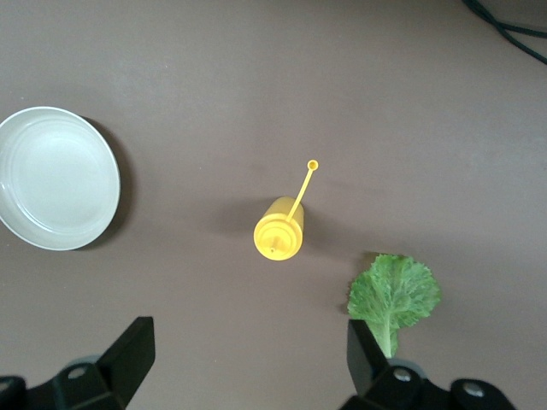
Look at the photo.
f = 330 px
Asked which side of the yellow squeeze bottle located at (279, 230) the green lettuce leaf is on, which answer would be a lie, left or right?
Left.
To measure how far the green lettuce leaf is from the gripper, holding the tape's zero end at the green lettuce leaf, which way would the tape run as seen from the camera, right or left?
Left.
